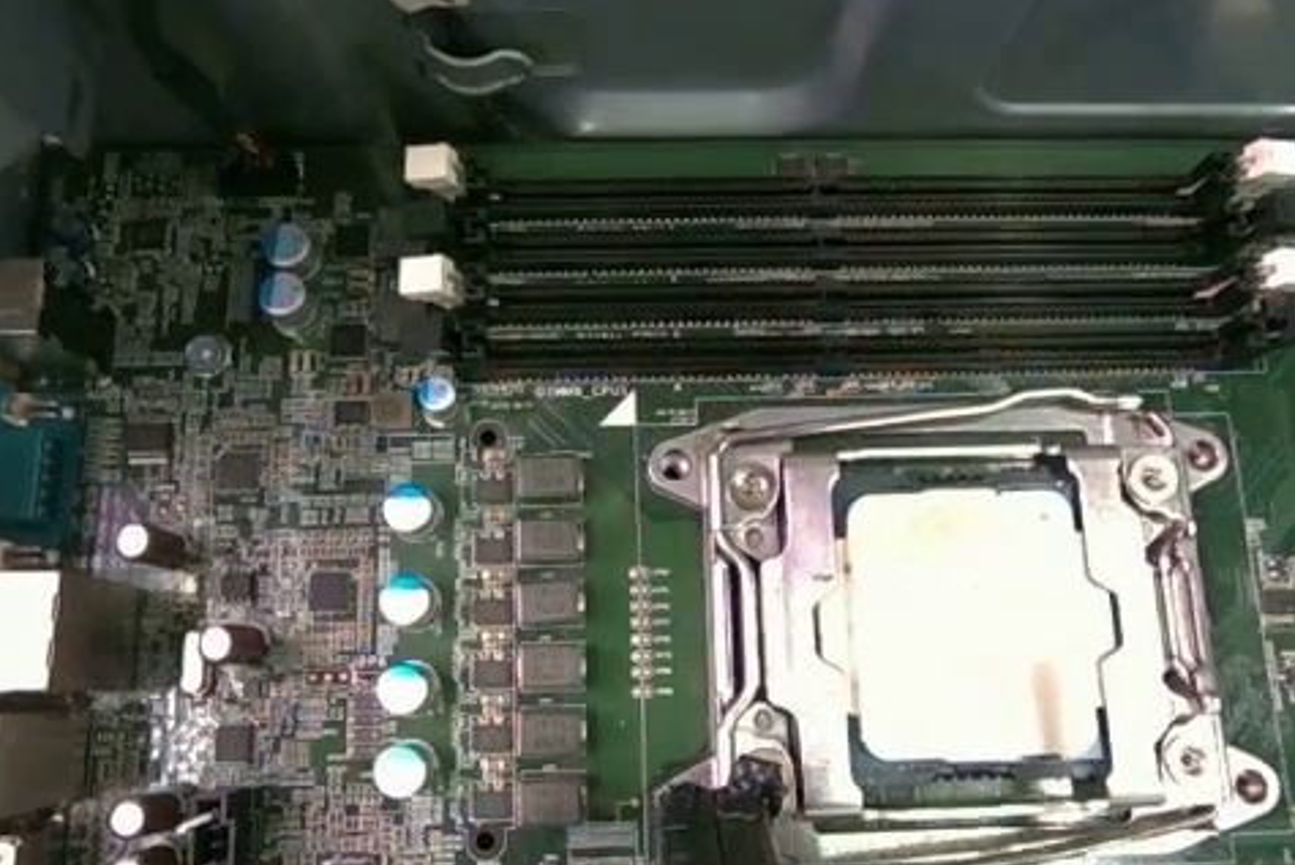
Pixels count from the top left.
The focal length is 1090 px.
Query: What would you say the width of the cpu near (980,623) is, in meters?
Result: About 0.049 meters across.
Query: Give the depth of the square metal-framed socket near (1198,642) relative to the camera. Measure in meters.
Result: 0.179 meters from the camera.
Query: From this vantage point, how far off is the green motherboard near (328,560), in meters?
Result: It's 0.183 meters away.
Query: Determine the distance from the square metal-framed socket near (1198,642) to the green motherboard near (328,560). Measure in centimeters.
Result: I'd say 14.7 centimeters.
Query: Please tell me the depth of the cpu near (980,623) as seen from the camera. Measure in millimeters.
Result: Estimated at 176 millimeters.
